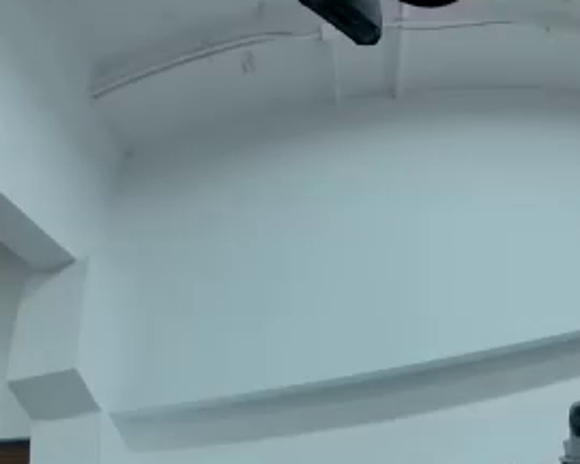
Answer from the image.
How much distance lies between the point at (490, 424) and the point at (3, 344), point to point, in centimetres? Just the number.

248.1

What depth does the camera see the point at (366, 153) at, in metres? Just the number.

1.735

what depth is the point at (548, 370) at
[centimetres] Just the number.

103.4

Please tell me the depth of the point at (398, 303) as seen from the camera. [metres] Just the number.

1.171

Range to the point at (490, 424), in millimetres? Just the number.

951

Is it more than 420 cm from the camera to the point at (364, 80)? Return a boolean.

false

